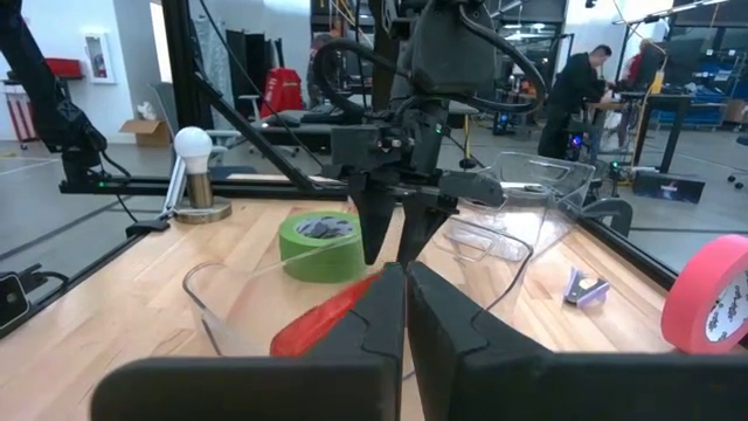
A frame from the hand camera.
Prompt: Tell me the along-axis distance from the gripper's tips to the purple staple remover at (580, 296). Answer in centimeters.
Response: It's 27.7 cm.

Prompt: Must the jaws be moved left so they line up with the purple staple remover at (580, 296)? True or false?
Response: false

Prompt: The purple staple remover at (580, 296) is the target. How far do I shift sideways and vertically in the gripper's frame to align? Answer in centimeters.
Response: It's 23.1 cm right and 18.6 cm down in the gripper's frame.

